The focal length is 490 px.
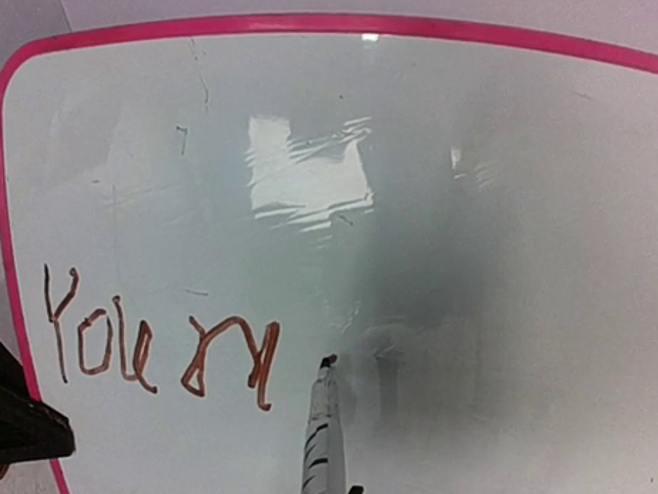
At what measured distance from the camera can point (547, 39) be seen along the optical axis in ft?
0.391

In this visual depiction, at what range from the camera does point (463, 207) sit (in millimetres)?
137

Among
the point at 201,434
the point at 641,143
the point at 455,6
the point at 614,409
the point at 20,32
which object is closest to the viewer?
the point at 641,143

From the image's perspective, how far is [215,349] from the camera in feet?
0.530

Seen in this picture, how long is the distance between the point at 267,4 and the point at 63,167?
1.460 feet

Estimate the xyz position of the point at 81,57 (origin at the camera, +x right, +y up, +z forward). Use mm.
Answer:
(-80, 63, 139)

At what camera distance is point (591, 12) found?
1.251ft

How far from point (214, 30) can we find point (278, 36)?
0.020 metres

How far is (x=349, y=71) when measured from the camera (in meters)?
0.130

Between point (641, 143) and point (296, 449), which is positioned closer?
point (641, 143)

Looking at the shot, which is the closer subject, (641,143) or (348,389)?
(641,143)

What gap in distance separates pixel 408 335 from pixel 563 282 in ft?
0.168

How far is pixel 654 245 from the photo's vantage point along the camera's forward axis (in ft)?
0.425

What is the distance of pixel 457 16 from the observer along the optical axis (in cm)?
44.7

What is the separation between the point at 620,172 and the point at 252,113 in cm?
10.9

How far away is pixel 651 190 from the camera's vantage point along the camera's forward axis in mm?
126

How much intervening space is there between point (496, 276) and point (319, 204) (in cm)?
5.7

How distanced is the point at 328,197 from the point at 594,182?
3.10 inches

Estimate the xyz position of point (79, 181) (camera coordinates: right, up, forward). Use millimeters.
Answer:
(-85, 23, 152)

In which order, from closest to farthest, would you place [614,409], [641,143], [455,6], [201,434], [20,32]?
1. [641,143]
2. [614,409]
3. [201,434]
4. [455,6]
5. [20,32]

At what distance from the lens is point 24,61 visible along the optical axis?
0.467 ft

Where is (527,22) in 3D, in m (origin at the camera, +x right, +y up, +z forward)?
(0.193, 0.221, 0.419)
